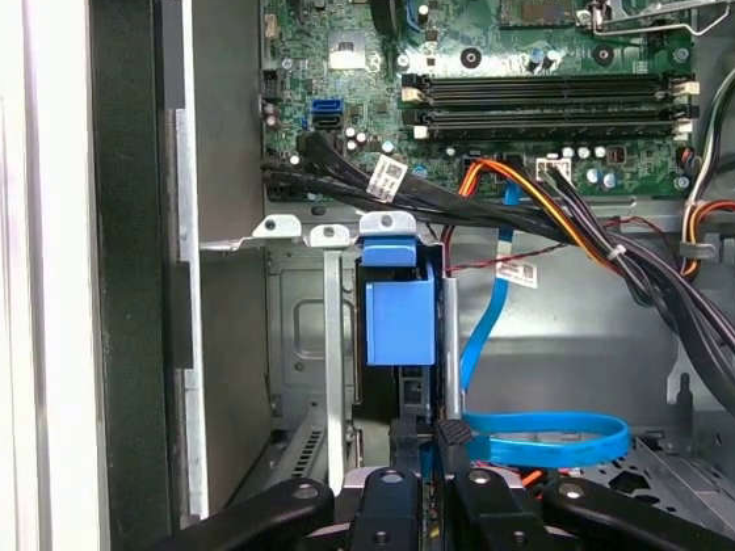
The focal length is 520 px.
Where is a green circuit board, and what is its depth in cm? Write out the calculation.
Location: (327, 53)
Edge pixels: (263, 59), (692, 59)
Span in the image = 692 − 263 = 429 px
Real span ≈ 24.6 cm
Distance = focal length × real span / span in the image = 520 × 24.6 / 429 = 29.8 cm
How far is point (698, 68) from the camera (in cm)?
30.3
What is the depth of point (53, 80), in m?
0.326
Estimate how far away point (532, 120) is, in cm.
28.9
